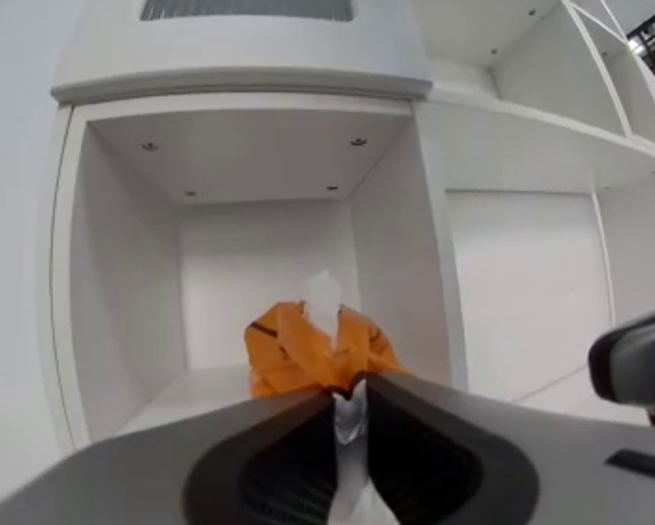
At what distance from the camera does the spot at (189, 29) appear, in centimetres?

14.4

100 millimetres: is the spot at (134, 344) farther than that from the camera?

Yes.

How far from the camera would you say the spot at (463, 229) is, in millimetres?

407

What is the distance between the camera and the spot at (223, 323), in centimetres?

33.7

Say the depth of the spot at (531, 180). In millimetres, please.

384

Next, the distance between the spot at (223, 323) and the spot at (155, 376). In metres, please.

0.108

